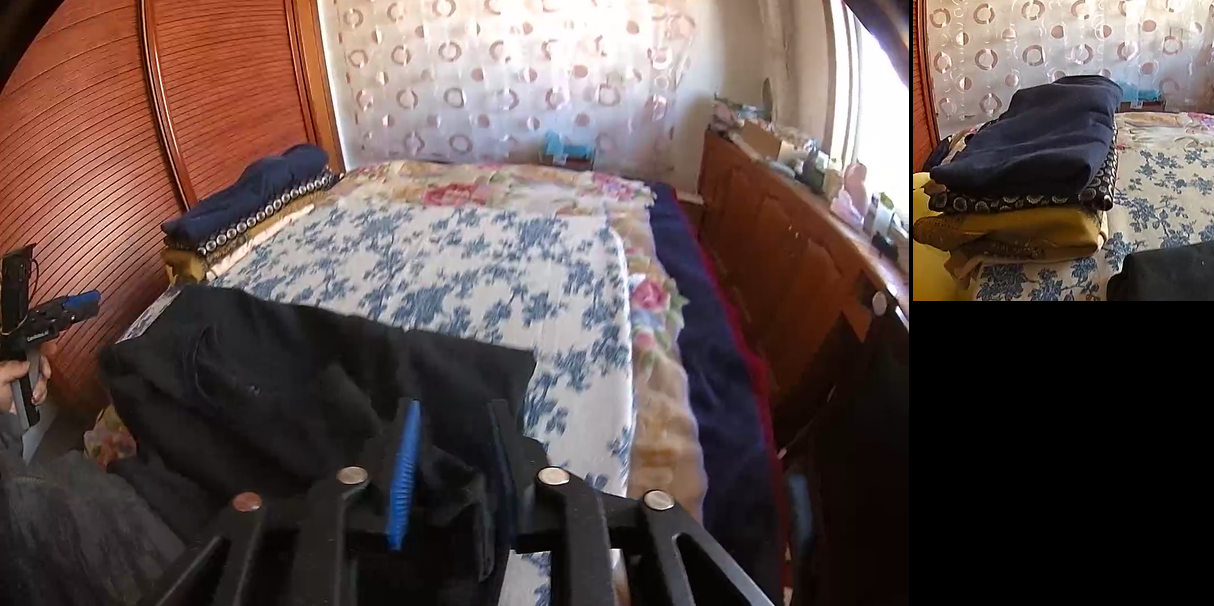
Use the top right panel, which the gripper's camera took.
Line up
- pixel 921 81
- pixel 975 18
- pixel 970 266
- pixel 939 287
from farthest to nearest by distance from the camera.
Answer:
1. pixel 975 18
2. pixel 921 81
3. pixel 939 287
4. pixel 970 266

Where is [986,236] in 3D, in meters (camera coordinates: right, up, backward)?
(-0.071, -0.072, -0.275)

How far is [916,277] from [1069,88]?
31.2 cm

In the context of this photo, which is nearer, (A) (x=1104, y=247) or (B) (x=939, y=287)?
(A) (x=1104, y=247)

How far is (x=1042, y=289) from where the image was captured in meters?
0.257

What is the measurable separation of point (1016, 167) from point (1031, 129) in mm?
98

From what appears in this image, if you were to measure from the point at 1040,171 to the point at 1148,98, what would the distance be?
1.901 m

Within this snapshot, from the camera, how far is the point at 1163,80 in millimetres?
2122

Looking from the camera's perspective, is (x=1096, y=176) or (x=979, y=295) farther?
(x=1096, y=176)

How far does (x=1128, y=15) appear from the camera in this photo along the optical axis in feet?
6.493

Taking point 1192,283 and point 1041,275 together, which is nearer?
point 1192,283

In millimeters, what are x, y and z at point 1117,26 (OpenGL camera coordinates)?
(300, 830, -2003)

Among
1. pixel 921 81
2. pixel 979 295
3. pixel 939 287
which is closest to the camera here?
pixel 979 295

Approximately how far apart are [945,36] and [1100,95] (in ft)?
6.351

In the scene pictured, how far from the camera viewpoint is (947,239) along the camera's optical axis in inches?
11.02

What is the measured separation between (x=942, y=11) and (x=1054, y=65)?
888 millimetres

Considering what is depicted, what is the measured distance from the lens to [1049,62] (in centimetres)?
207.8

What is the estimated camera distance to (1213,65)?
2.077 meters

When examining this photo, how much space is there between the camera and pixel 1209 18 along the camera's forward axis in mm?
1958

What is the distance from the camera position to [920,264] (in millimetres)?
389

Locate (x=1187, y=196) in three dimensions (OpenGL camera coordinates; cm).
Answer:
(14.8, -5.3, -36.4)

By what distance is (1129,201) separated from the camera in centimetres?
36.4

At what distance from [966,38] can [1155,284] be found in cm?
210.9
